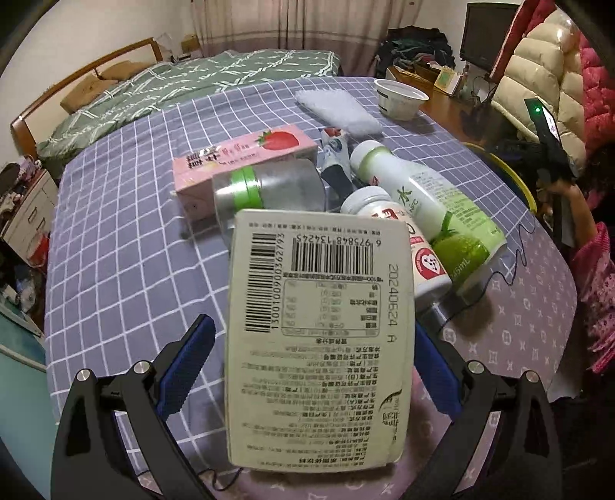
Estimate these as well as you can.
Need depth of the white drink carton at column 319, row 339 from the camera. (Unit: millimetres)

about 85mm

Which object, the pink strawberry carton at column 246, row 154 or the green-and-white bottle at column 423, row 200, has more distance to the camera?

the pink strawberry carton

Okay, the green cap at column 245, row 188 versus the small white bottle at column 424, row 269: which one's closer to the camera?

the small white bottle

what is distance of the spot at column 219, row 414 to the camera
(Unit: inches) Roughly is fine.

about 4in

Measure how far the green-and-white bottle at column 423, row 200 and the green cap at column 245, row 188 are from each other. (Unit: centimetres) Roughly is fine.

about 12cm

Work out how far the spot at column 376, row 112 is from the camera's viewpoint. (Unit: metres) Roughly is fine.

about 0.34m

